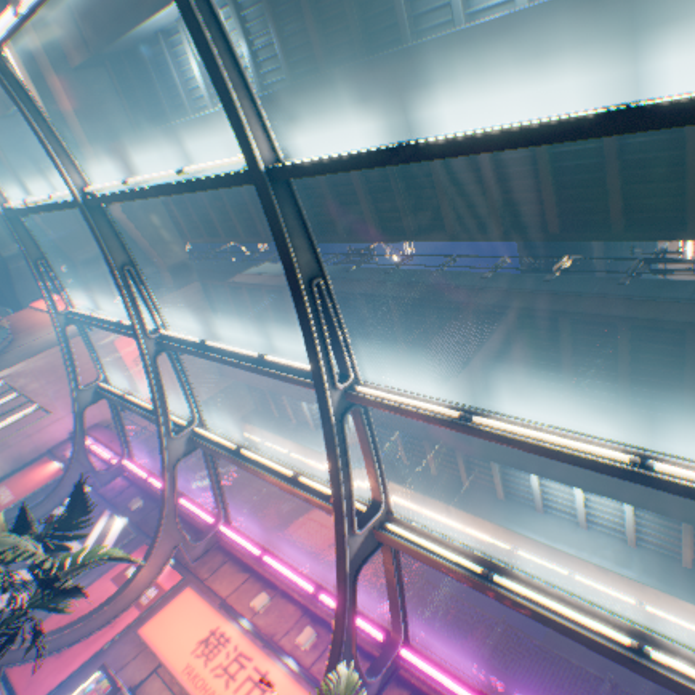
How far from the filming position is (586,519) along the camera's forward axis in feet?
59.6

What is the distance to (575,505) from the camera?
17.8 meters

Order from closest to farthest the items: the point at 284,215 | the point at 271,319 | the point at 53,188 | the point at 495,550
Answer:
1. the point at 284,215
2. the point at 495,550
3. the point at 271,319
4. the point at 53,188

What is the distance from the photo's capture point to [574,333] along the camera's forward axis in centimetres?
1499

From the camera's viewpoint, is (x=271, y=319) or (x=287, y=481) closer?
(x=287, y=481)

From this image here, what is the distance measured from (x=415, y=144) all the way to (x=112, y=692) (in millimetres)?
13105

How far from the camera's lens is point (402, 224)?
1782 centimetres

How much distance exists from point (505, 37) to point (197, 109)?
1571 centimetres

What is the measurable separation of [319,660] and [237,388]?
22410 millimetres

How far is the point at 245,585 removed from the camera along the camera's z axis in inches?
582

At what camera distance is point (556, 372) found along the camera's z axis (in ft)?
52.5

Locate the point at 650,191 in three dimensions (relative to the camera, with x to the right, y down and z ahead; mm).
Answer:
(7394, -3789, 11597)

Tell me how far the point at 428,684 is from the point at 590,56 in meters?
12.7

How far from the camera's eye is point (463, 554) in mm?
8461

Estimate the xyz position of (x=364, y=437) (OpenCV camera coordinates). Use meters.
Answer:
(0.36, 1.61, 9.13)

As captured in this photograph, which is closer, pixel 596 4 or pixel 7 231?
pixel 596 4

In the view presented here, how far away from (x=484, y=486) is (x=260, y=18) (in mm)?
19561

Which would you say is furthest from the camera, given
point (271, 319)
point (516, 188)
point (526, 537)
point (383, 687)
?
point (271, 319)

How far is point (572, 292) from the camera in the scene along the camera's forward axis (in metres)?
15.4

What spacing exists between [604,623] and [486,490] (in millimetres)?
15001

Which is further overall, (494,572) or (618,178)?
(618,178)

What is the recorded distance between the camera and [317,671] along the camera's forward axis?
464 inches

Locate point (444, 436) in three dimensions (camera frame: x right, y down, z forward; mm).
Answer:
(3801, 3398, 19234)
